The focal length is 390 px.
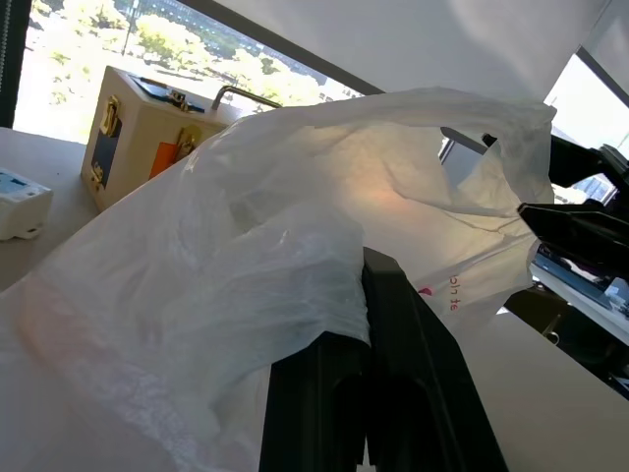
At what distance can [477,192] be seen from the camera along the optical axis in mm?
209

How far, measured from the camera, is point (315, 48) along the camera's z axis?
80.7 cm

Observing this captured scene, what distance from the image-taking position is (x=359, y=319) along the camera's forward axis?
6.6 centimetres

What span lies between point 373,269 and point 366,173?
0.094 m

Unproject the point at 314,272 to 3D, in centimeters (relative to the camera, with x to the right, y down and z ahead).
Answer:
(0.0, 0.6, 6.9)

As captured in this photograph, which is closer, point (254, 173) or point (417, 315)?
point (417, 315)

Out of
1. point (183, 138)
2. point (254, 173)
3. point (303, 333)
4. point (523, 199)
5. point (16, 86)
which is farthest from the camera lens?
point (16, 86)

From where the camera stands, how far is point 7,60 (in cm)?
60.2

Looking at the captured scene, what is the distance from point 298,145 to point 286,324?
8.4 centimetres

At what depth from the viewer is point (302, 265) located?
70mm

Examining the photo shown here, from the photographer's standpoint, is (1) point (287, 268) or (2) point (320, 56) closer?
(1) point (287, 268)

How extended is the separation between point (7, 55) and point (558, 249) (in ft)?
2.582

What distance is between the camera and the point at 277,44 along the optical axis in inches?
31.35

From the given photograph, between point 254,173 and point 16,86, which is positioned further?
point 16,86

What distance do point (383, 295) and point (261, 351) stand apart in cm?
2.3

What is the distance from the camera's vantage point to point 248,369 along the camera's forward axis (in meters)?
0.067

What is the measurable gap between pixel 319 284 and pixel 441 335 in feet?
0.073

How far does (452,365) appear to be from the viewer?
6.1 centimetres

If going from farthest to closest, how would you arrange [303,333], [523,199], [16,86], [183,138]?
1. [16,86]
2. [183,138]
3. [523,199]
4. [303,333]

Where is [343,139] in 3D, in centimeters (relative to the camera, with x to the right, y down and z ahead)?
(1.0, -3.7, 14.3)

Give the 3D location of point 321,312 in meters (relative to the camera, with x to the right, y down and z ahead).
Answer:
(0.001, 0.012, 0.065)

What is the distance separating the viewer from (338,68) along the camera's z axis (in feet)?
2.909

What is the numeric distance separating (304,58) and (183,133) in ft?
1.801
